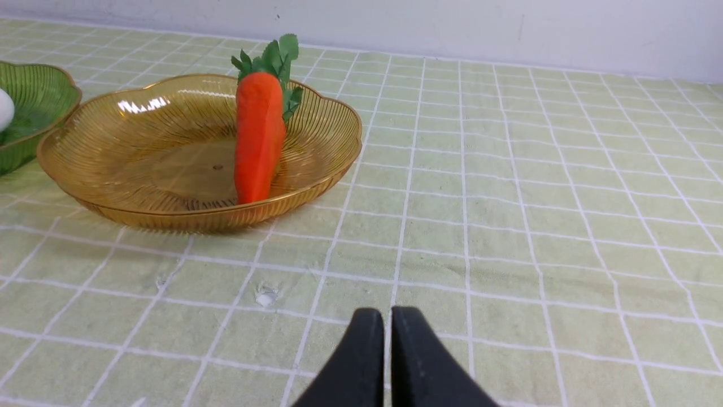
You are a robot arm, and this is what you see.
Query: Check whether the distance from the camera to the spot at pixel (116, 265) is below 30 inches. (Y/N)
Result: Y.
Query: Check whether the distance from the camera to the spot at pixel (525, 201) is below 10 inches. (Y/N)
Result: N.
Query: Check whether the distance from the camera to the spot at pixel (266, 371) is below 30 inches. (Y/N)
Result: Y.
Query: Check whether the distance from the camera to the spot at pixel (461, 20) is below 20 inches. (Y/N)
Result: N.
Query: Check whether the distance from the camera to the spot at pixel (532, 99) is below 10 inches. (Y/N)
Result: N.
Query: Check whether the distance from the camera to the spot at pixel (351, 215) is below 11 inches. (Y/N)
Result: N.
